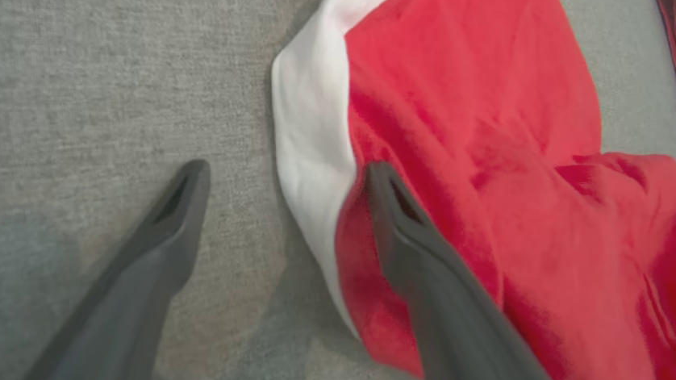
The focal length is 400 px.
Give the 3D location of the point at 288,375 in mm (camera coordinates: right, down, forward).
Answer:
(-14, 51, 111)

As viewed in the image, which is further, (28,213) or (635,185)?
(635,185)

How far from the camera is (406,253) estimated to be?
0.083 metres

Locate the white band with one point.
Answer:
(317, 114)

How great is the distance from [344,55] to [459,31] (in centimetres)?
7.1

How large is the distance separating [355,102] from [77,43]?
0.073 meters

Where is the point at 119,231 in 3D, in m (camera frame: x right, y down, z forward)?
(-0.049, 0.010, 0.084)

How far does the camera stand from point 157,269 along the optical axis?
71 mm

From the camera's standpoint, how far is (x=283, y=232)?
11.1cm

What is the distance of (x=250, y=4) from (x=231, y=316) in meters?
0.087

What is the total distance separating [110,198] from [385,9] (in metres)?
0.104

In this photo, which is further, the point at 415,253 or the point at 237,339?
the point at 237,339

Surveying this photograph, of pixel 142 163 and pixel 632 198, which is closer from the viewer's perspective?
pixel 142 163

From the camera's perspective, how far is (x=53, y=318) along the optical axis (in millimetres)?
76

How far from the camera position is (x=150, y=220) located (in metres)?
0.078

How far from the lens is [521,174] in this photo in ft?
0.445

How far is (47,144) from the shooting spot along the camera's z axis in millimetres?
75

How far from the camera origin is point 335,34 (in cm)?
10.0
